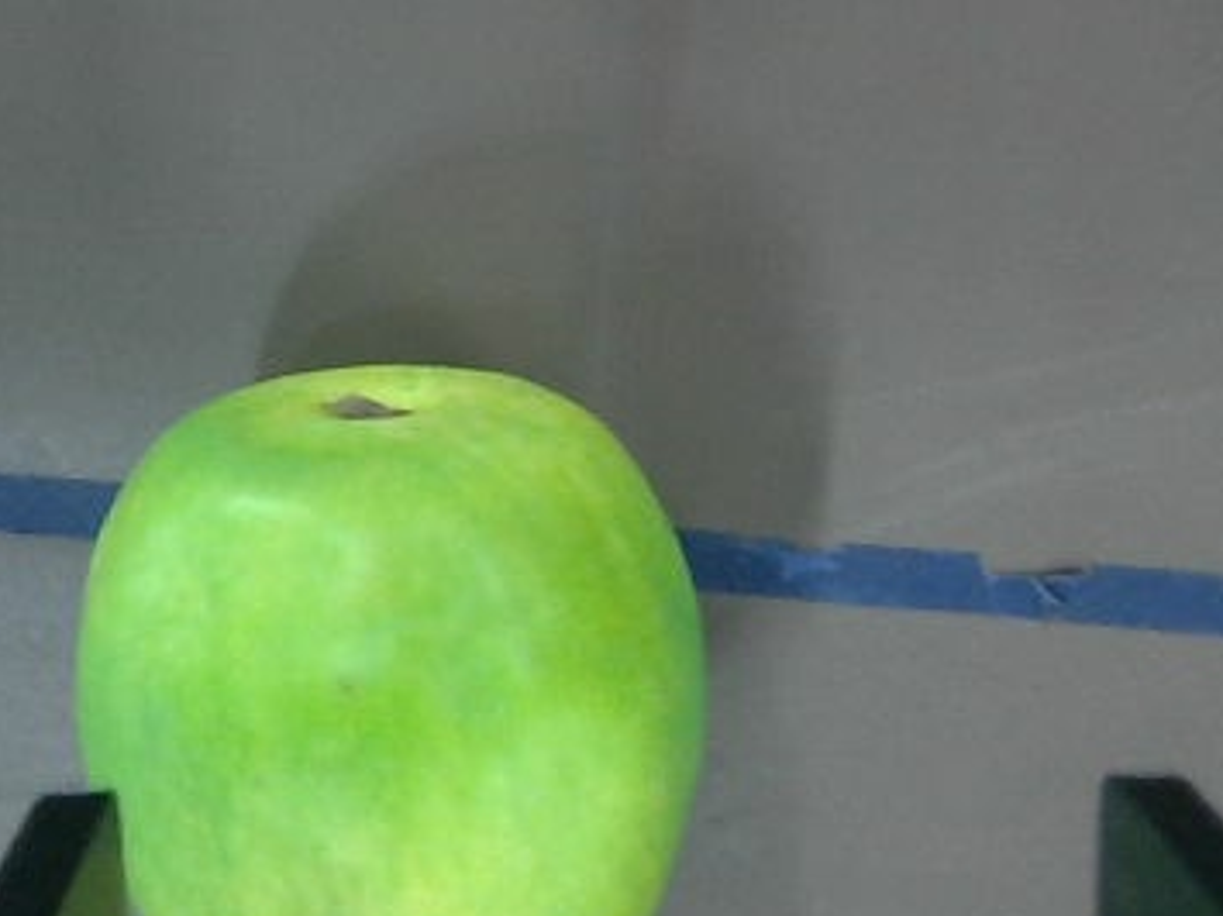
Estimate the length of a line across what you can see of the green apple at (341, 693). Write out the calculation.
Physical size: about 7.6 cm
Edges: (77, 693), (701, 693)
Size in the image = 701 - 77 = 624 px
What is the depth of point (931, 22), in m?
0.22
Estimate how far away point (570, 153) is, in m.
0.23
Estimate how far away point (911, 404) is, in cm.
23.5
